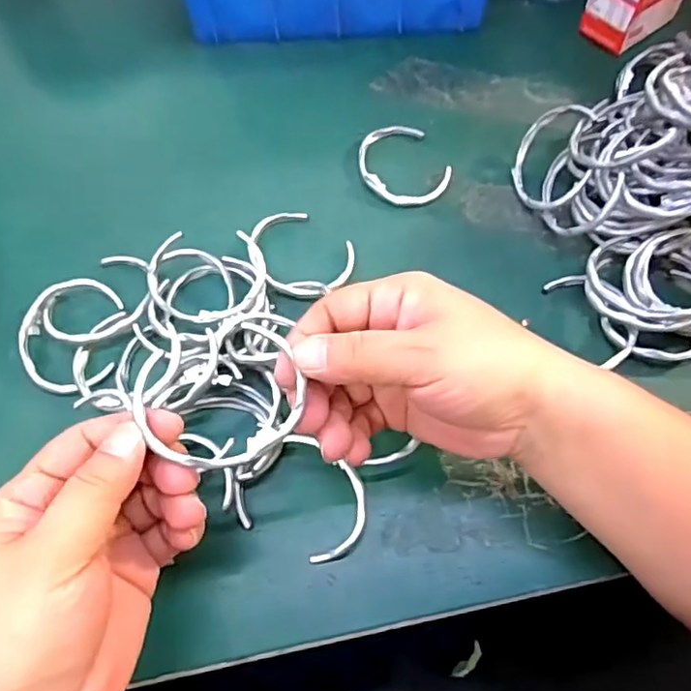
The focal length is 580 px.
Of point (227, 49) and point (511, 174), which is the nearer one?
point (511, 174)

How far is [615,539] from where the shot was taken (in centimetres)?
24.8

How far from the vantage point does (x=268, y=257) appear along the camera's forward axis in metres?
0.36

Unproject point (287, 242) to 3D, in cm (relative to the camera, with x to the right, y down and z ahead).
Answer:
(-3.6, -6.5, 36.4)

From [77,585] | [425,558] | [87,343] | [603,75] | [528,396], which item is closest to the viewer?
[77,585]

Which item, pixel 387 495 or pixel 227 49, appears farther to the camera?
pixel 227 49

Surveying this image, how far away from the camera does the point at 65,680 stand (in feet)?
0.62

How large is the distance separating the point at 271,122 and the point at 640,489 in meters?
0.33

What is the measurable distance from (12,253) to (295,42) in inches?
10.20

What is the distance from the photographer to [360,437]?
0.26 metres

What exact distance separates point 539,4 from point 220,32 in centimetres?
25.1

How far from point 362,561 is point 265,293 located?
0.507ft

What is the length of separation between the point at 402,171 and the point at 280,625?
0.919ft

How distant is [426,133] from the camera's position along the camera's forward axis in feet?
1.32

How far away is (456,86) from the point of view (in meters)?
0.42

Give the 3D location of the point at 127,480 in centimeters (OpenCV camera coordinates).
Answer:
(-8.0, 5.0, 21.5)

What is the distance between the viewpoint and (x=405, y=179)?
0.39 meters

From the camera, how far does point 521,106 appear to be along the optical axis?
16.22 inches

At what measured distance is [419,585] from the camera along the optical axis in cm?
28.0

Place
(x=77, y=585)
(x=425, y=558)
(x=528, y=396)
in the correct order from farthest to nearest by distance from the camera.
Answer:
(x=425, y=558) > (x=528, y=396) > (x=77, y=585)

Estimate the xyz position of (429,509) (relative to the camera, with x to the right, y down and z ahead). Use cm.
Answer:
(4.2, 8.3, 29.5)

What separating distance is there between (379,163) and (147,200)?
0.16 metres

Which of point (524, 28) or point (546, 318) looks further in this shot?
point (524, 28)
